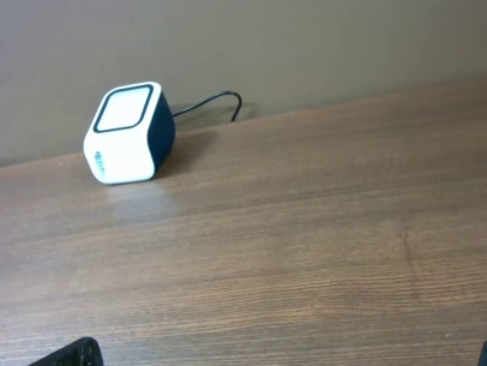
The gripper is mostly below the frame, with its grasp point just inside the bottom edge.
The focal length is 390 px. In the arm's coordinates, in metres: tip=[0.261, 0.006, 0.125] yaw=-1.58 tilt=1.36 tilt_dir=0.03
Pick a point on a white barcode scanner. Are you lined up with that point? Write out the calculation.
White barcode scanner: pixel (130, 136)
Spot straight below the gripper: below the image
Error right in the image ≈ -0.214 m
Error up in the image ≈ 0.374 m
Image right, in the arm's axes = (cos(yaw), sin(yaw)) = (cos(-1.58), sin(-1.58)) = (-0.009, -1.000)
Image up, in the arm's axes = (-sin(yaw), cos(yaw)) = (1.000, -0.009)
Move = error right * image right + error up * image up = -0.214 * (-0.009, -1.000) + 0.374 * (1.000, -0.009) = (0.376, 0.211) m
Target = tip + move = (0.261, 0.006) + (0.376, 0.211) = (0.637, 0.217) m
Distance to move = sqrt(0.376^2 + 0.211^2) = 0.431 m
Lined up (within 0.02 m)? 0.431 >= 0.02, so no
